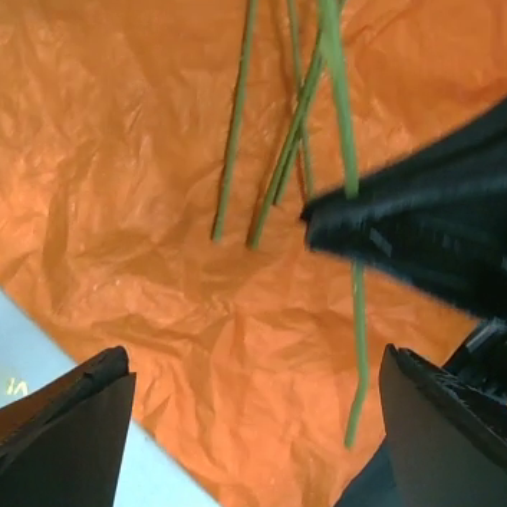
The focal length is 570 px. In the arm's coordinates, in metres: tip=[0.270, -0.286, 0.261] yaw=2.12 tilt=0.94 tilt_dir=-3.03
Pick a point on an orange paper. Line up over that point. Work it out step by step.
Orange paper: pixel (39, 85)
Where the gripper would land: (67, 300)
Error right in the image ≈ -0.016 m
Error up in the image ≈ 0.132 m
Image right, in the arm's axes = (cos(yaw), sin(yaw)) = (cos(2.12), sin(2.12)) = (-0.522, 0.853)
Image up, in the arm's axes = (-sin(yaw), cos(yaw)) = (-0.853, -0.522)
Move = error right × image right + error up × image up = -0.016 × (-0.522, 0.853) + 0.132 × (-0.853, -0.522) = (-0.104, -0.083) m
Goal = tip + move = (0.270, -0.286) + (-0.104, -0.083) = (0.166, -0.369) m
Distance to move = √((-0.104)² + (-0.083)²) = 0.133 m
Already lined up (within 0.02 m)? 0.133 ≥ 0.02, so no
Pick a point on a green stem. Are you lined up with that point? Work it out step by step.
Green stem: pixel (250, 13)
Where the gripper would land: (67, 300)
Error right in the image ≈ 0.129 m
Error up in the image ≈ 0.203 m
Image right, in the arm's axes = (cos(yaw), sin(yaw)) = (cos(2.12), sin(2.12)) = (-0.522, 0.853)
Image up, in the arm's axes = (-sin(yaw), cos(yaw)) = (-0.853, -0.522)
Move = error right × image right + error up × image up = 0.129 × (-0.522, 0.853) + 0.203 × (-0.853, -0.522) = (-0.240, 0.004) m
Goal = tip + move = (0.270, -0.286) + (-0.240, 0.004) = (0.030, -0.282) m
Distance to move = √((-0.240)² + 0.004²) = 0.240 m
Lined up (within 0.02 m)? 0.240 ≥ 0.02, so no
